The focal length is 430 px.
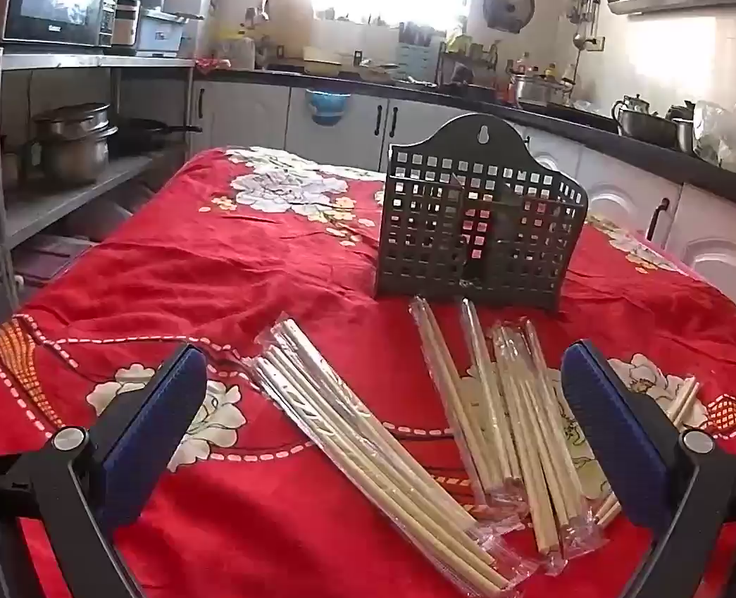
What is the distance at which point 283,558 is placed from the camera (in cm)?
15.2

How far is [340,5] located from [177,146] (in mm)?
1217

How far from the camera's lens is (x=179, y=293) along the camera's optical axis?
12.89 inches

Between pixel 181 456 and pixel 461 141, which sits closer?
pixel 181 456

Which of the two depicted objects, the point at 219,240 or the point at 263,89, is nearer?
the point at 219,240

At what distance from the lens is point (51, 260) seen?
800mm

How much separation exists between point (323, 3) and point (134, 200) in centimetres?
149.6

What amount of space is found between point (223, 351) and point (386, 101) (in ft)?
5.280

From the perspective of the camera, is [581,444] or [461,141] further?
[461,141]

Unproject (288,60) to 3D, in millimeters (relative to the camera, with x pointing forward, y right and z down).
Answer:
(1940, -415, -1192)

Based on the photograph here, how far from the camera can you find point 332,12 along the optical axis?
6.352 ft

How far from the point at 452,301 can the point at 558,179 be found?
161 mm

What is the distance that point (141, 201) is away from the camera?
1304 mm

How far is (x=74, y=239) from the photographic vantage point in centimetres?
93.7

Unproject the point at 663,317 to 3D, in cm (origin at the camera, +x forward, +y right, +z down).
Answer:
(37.7, 30.5, 3.1)

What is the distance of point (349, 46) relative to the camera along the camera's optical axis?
198.9 cm

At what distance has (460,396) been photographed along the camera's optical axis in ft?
0.875

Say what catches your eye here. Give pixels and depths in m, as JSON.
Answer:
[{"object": "red floral tablecloth", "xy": [251, 263], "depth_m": 0.378}, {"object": "dark grid holder", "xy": [477, 228], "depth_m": 0.353}]
